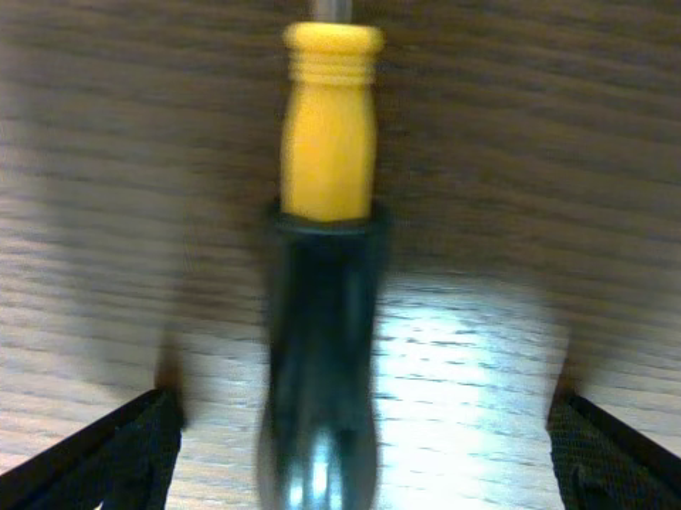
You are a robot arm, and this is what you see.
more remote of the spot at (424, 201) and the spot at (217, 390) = the spot at (217, 390)
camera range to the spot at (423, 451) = 0.10 m
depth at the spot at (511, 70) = 0.06 m
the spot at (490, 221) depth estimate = 0.07 m
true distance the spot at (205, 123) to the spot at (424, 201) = 0.04 m
